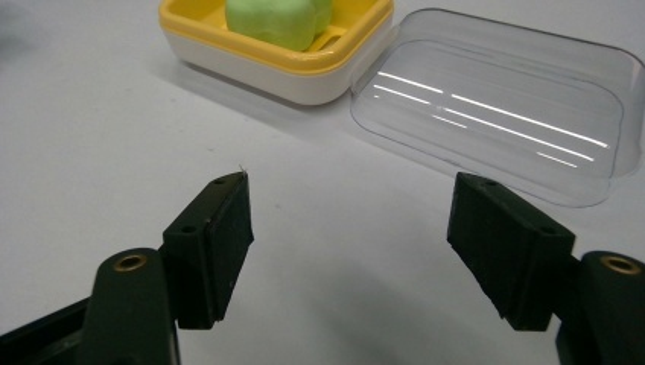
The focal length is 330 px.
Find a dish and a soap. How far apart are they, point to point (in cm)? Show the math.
Dish: at (251, 64), depth ≈ 17.6 cm
Soap: at (277, 22), depth ≈ 18.0 cm
Difference across the image ≈ 2.8 cm
Depth difference = 18.0 − 17.6 = 0.4 cm
Distance = √(difference across the image² + depth difference²) = √(2.8² + 0.4²) = 2.8 cm
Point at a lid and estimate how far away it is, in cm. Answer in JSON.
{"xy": [495, 107], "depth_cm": 18.1}
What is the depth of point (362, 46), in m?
0.18
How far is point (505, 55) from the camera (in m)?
0.21
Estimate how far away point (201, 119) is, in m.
0.19
